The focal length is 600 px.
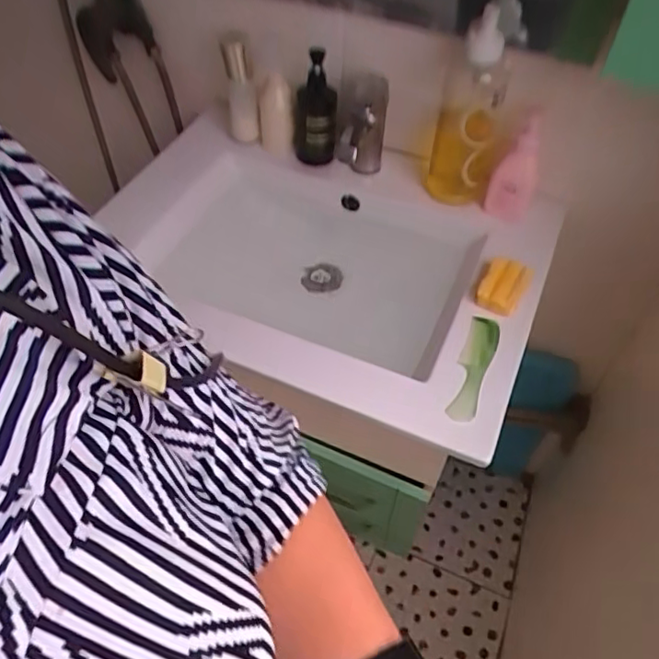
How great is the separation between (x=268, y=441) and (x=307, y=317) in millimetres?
697

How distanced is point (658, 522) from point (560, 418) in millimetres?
364

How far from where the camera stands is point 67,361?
8.19 inches

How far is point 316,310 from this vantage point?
1038 millimetres

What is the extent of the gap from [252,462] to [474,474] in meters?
1.191

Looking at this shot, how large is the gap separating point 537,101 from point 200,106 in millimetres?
499

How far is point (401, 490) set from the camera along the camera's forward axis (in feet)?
2.500

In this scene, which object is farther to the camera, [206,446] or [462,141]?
[462,141]

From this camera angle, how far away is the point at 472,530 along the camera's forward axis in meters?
1.359

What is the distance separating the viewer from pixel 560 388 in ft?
3.625

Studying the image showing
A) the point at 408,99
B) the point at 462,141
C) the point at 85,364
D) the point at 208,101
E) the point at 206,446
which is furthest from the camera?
the point at 208,101

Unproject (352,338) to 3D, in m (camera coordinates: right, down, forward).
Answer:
(0.040, 0.015, 1.054)

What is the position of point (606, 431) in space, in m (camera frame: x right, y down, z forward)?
(0.584, 0.214, 1.259)

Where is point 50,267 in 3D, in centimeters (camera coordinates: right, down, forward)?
(-9.8, -2.2, 20.9)

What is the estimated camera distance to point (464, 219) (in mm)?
852

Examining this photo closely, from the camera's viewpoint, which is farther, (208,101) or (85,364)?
(208,101)

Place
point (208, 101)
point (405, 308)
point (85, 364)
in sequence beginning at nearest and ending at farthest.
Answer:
point (85, 364) → point (208, 101) → point (405, 308)

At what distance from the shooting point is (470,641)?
4.024 feet

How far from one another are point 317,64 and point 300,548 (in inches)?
24.02

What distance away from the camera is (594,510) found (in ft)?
4.253

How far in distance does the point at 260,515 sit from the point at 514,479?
3.991 feet

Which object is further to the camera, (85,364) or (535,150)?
(535,150)

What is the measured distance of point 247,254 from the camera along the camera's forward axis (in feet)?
3.390
